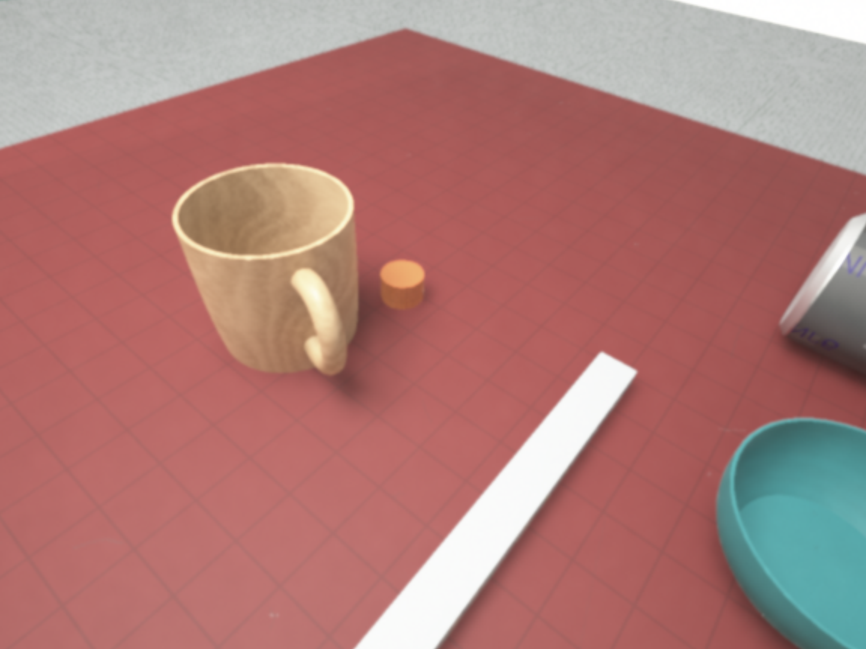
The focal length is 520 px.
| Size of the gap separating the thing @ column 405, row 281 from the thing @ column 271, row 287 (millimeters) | 15 mm |
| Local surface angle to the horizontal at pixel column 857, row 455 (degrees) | 79 degrees |
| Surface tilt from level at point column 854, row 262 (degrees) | 43 degrees |
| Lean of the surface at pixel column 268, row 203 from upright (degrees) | 1 degree |
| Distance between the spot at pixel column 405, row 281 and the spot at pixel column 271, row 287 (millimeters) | 82 mm |
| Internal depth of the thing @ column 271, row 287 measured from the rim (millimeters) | 64 mm |
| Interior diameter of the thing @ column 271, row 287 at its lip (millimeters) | 67 mm |
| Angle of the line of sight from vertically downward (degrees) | 46 degrees |
